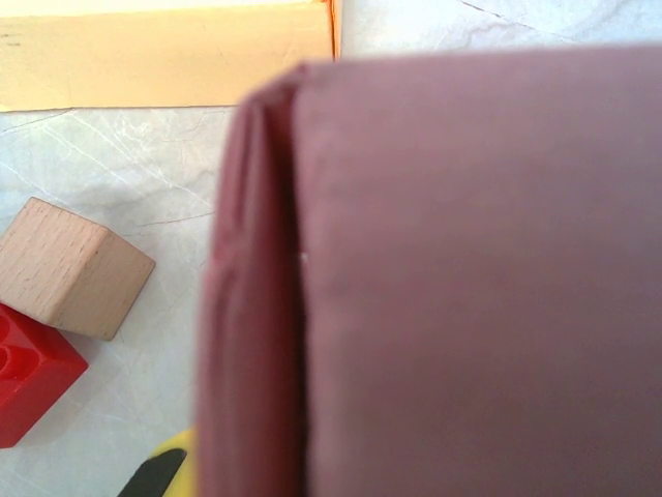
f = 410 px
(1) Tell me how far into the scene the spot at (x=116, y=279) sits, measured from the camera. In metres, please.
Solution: 0.124
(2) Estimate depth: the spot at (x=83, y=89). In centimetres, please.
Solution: 16.0
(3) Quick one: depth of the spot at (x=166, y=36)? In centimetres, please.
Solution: 13.7
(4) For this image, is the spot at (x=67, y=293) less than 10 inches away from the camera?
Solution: Yes.
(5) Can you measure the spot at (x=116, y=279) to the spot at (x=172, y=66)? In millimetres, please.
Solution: 80
